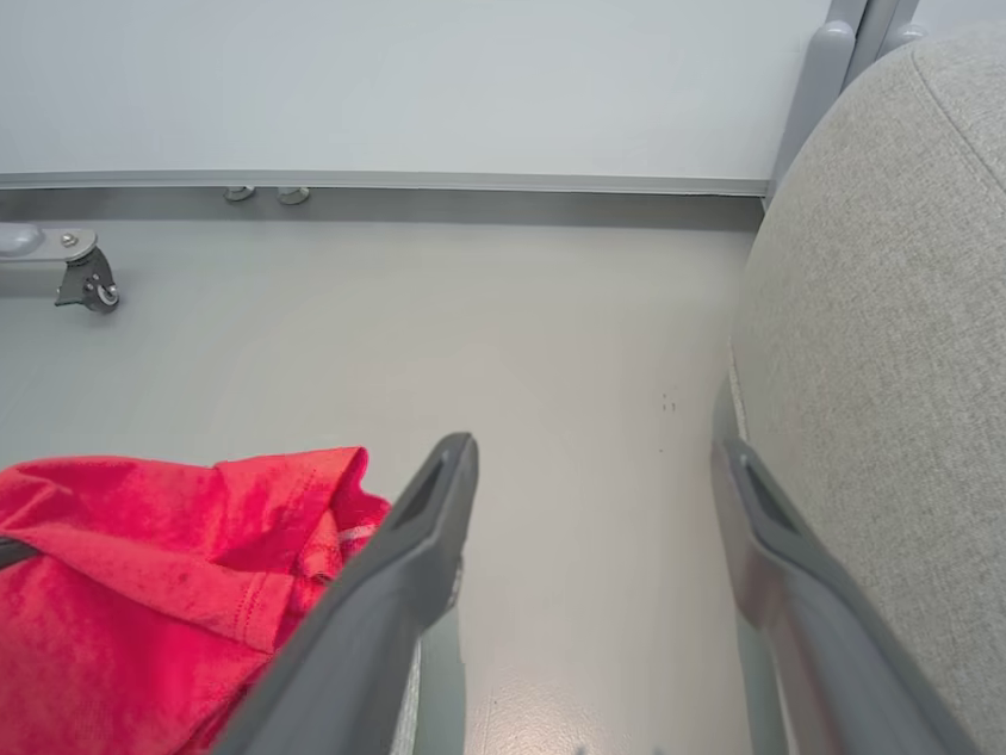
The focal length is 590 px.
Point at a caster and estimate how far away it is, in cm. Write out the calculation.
Position in the image: (88, 285)
Edge pixels: (86, 307), (96, 247)
Size in pixels = √((96 - 86)² + (307 - 247)²) = 61 px
Physical size ≈ 6.3 cm
Depth = focal length · physical size / size in pixels = 590 · 6.3 / 61 = 60.9 cm
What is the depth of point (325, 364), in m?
0.578
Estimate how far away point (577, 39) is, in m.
0.524
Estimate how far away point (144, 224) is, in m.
0.711
